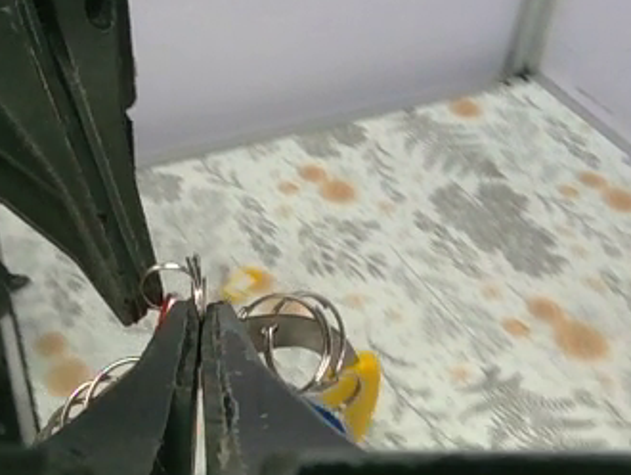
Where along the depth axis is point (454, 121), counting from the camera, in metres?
roughly 0.939 metres
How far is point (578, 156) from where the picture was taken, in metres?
roughly 0.908 metres
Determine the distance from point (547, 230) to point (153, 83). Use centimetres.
roughly 45.5 centimetres
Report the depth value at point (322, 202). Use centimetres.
roughly 80.9 centimetres
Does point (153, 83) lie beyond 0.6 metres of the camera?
yes
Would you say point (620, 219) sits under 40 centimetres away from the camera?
no
